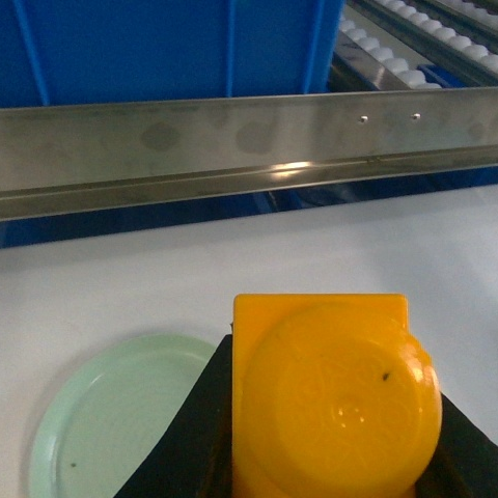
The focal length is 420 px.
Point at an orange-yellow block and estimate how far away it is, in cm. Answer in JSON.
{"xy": [336, 402], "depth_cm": 6.4}
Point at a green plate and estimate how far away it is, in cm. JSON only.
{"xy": [113, 410], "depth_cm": 34.3}
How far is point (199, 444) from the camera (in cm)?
6.2
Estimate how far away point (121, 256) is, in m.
0.443
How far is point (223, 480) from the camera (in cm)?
6.2
